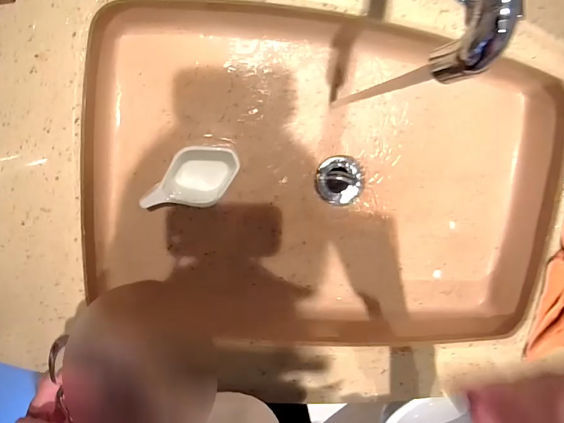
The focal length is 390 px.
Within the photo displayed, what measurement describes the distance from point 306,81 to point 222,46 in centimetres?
10.9

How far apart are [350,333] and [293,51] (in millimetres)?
362

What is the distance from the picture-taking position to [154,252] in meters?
0.478

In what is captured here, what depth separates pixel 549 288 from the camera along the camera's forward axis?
44.3 cm

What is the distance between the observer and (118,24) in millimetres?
391

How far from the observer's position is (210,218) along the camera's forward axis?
481mm

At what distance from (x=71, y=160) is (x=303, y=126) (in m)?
0.268

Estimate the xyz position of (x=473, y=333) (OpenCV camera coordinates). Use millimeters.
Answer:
(289, 177, 510)

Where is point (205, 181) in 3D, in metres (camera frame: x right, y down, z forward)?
(-0.091, -0.036, 0.454)

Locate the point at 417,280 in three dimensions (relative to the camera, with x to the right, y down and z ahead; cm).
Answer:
(20.1, 10.0, 54.1)

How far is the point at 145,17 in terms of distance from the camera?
0.403 meters

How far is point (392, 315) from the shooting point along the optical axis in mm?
529

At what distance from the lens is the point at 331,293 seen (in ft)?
1.703

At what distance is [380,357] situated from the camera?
0.430 meters

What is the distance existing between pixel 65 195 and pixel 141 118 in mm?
141

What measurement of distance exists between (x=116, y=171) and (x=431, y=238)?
43.5 centimetres

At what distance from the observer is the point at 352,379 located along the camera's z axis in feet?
1.433
